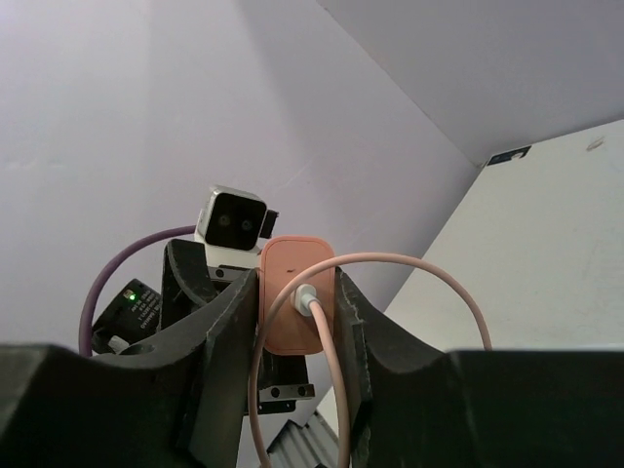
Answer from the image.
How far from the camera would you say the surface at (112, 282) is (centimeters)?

Depth: 67.1 cm.

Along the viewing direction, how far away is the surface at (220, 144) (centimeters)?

It's about 76.4 cm away.

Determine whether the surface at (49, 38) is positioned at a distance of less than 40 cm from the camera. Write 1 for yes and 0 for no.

0

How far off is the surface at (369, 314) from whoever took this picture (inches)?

4.0 in.

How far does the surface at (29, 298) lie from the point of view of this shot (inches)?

The depth is 25.7 in.

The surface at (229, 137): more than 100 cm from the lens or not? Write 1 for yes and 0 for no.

0

